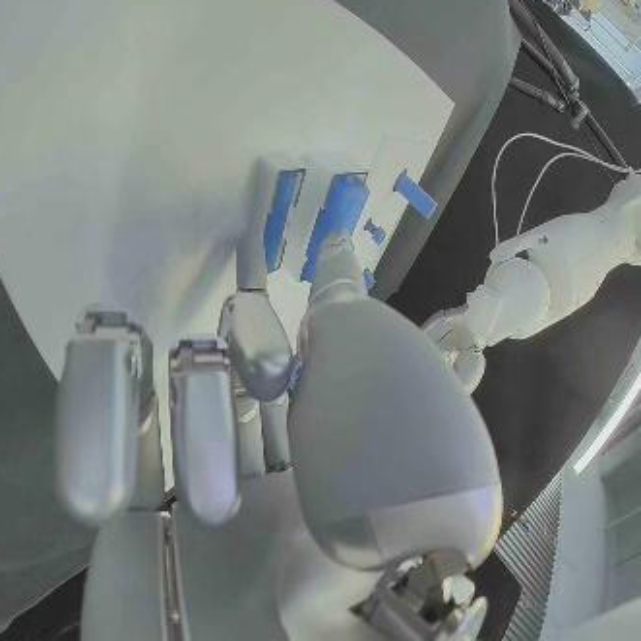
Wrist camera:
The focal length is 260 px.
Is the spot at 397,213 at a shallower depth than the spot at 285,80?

No.

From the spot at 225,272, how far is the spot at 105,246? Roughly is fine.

7 centimeters.

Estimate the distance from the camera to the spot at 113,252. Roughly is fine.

8 centimeters.

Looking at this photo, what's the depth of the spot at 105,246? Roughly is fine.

7 centimeters.

